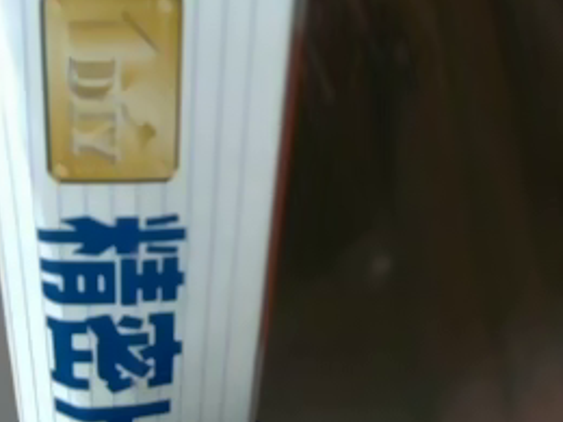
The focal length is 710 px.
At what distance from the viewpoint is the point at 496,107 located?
173 mm

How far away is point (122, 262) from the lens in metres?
0.056

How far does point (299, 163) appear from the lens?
17.4cm

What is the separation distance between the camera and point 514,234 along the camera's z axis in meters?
0.180

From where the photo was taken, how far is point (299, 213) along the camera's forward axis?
177 millimetres

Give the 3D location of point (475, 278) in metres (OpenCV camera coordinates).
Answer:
(0.045, 0.016, 0.183)

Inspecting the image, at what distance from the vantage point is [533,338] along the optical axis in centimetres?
18.7

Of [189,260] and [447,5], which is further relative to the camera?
[447,5]

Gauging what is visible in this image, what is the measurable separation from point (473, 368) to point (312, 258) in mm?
48

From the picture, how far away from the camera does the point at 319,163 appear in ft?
0.572

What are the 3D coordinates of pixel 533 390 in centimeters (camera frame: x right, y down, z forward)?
(6.0, 4.4, 19.1)

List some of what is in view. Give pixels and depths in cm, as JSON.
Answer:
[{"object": "box", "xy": [131, 204], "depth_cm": 5.4}]

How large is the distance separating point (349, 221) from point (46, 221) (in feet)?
0.425

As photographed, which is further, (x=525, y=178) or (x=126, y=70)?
(x=525, y=178)

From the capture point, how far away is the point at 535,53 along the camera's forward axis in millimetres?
170

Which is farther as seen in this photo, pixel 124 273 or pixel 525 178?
pixel 525 178

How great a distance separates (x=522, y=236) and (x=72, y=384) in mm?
143

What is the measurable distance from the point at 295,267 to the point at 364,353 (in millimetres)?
29
